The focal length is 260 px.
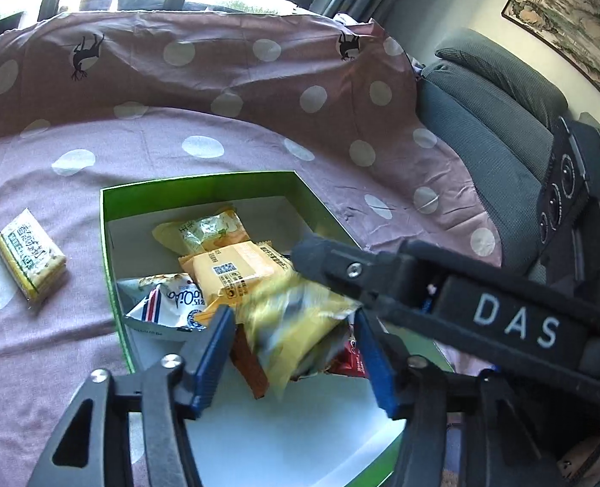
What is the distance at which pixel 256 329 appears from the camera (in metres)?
0.132

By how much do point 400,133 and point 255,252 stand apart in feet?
1.998

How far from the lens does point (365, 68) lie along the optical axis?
0.540 m

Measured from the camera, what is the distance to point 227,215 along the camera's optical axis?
0.232 meters

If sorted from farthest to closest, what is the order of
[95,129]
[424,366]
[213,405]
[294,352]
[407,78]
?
[407,78] → [95,129] → [213,405] → [294,352] → [424,366]

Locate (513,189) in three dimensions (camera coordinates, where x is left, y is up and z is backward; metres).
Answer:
(-0.567, 0.143, -0.509)

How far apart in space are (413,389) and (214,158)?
37.7cm

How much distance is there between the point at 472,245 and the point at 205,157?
62.0cm

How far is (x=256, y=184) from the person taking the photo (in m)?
0.260

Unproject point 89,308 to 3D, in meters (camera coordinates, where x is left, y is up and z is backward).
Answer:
(0.177, -0.054, -0.162)

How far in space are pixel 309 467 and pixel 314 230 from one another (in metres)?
0.221

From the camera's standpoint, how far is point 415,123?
24.78 inches

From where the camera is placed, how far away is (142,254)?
0.213 meters

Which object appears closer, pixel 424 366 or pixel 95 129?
pixel 424 366

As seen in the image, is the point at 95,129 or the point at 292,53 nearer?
the point at 95,129

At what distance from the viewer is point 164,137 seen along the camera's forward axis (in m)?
0.348

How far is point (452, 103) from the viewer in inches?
25.11

